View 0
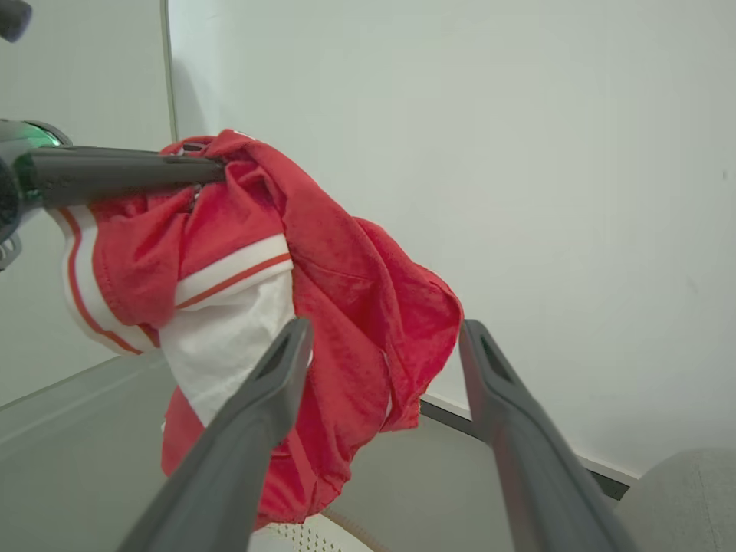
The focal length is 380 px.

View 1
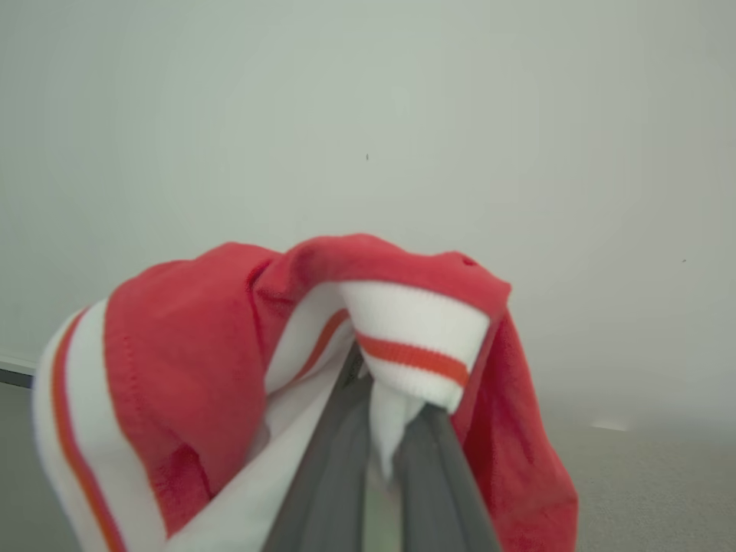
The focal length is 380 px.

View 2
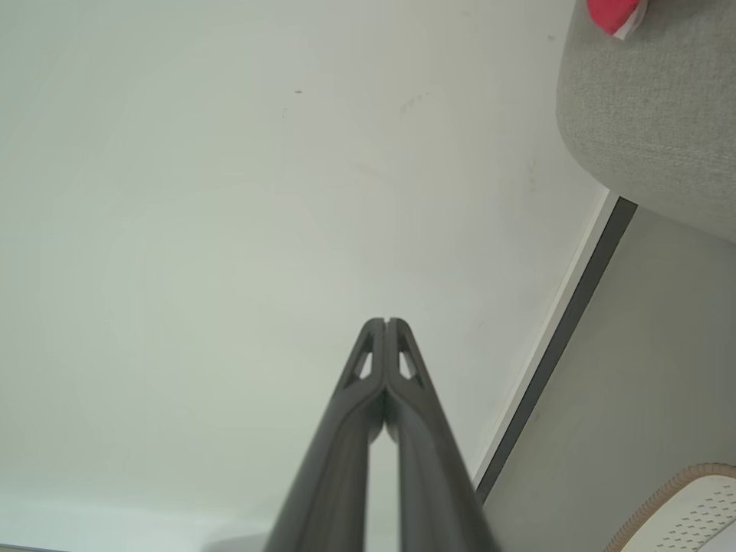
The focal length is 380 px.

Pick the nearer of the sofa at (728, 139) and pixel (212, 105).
The sofa at (728, 139)
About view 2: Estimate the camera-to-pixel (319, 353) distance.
74.4 cm
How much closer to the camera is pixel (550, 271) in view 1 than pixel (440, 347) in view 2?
28.6 cm
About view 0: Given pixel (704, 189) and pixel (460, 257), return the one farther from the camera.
Pixel (460, 257)
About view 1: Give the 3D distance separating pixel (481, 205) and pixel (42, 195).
62.7 cm
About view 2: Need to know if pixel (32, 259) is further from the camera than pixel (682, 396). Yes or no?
Yes
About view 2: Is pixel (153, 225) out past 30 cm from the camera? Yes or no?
Yes
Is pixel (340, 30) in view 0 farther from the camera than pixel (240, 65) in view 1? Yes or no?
Yes
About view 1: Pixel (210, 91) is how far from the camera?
52.9 cm
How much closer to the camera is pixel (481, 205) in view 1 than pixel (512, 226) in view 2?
18.6 cm
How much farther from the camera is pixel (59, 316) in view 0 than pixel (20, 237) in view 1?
12.6 cm
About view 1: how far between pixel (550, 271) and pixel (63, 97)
73.5 cm
